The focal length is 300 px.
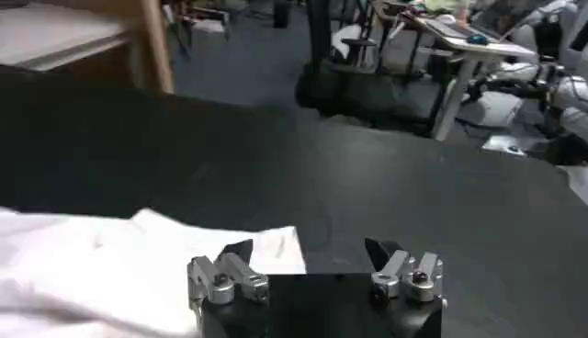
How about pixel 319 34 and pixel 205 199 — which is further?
pixel 319 34

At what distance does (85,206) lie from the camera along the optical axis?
0.351 metres

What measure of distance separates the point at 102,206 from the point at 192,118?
241 mm

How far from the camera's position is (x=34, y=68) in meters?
0.765

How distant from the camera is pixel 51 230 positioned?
0.953 ft

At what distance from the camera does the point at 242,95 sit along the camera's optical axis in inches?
107.11

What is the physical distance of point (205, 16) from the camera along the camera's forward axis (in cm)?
448.8

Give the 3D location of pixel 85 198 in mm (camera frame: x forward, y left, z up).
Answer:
(360, 256, -31)

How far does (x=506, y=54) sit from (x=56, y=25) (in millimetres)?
1730

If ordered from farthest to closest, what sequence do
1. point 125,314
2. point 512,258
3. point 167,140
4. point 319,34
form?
point 319,34, point 167,140, point 512,258, point 125,314

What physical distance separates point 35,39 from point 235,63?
2642 mm

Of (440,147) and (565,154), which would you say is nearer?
(440,147)

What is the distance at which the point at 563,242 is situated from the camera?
1.235 ft

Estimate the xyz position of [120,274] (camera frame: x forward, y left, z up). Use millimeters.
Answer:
(259, 153, -88)

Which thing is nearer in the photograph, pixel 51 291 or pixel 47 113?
pixel 51 291

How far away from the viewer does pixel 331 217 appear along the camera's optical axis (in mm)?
376

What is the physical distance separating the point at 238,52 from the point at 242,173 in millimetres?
3626

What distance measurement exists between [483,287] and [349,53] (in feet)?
5.726

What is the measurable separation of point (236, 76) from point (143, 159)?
110.89 inches

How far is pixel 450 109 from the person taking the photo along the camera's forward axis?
62.48 inches

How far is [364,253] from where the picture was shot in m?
0.334

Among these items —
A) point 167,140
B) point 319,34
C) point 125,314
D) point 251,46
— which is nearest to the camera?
point 125,314

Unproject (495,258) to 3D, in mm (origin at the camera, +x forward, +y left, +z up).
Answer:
(344, -232, -99)
